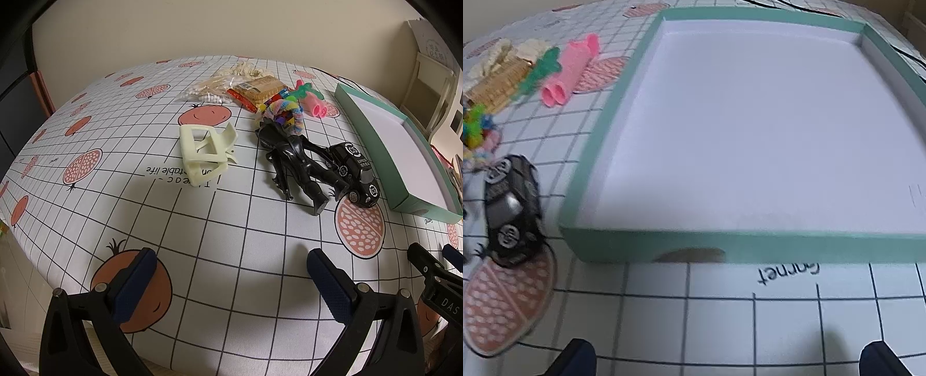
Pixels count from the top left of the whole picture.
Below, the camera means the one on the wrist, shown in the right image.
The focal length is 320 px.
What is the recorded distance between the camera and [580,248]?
133 millimetres

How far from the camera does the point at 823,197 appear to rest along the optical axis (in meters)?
0.161

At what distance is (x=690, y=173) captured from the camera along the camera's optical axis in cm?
17.7

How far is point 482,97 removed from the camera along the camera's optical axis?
0.244 m

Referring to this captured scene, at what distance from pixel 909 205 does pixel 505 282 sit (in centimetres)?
22.9

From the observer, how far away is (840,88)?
23.8 cm

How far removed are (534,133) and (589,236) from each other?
146 mm

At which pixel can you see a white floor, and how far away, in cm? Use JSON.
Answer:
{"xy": [892, 164], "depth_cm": 17.7}

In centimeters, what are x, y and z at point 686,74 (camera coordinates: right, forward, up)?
(-0.8, 25.7, 9.6)

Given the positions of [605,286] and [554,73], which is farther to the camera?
[554,73]

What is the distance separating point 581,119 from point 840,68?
230mm

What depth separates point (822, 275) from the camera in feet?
0.435

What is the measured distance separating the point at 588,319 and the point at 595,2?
1.903 feet

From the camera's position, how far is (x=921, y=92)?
0.202 m

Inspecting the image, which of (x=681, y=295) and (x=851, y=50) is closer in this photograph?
(x=681, y=295)

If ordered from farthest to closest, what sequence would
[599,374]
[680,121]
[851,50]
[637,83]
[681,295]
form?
1. [851,50]
2. [637,83]
3. [680,121]
4. [681,295]
5. [599,374]

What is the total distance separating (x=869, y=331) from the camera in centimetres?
11.2

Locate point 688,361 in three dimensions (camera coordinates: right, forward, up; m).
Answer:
(-0.004, 0.112, -0.068)
